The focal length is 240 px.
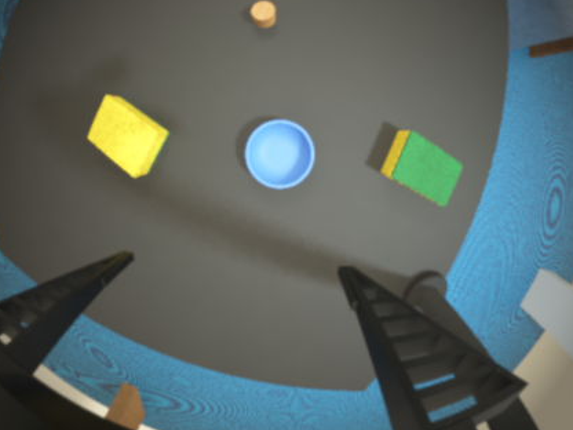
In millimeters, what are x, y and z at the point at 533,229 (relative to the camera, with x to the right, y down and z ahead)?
(2144, 169, 1329)

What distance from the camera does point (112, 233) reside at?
1.143 ft

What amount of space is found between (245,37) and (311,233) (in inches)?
11.38

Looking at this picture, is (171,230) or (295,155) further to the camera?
(171,230)

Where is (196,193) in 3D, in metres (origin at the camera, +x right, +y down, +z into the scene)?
(-0.128, -0.029, 0.327)

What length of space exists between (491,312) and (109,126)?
2736 mm

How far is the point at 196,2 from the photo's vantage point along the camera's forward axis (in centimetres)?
23.6

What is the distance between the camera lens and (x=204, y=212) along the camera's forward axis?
13.24 inches

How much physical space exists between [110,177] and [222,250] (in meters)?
0.220

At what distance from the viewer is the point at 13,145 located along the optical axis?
0.286 m

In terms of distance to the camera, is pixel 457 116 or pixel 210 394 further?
pixel 210 394

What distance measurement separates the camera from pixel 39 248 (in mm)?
367

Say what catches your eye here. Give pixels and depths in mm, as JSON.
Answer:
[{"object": "cylinder", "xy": [263, 14], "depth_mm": 229}, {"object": "bowl", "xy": [280, 153], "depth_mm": 307}, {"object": "sponge", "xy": [127, 135], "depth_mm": 261}]

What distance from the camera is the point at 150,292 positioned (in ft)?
1.264

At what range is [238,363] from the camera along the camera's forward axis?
44.1 centimetres

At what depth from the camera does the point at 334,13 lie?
9.72 inches

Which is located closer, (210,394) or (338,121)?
(338,121)

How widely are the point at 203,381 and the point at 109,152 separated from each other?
7.376ft
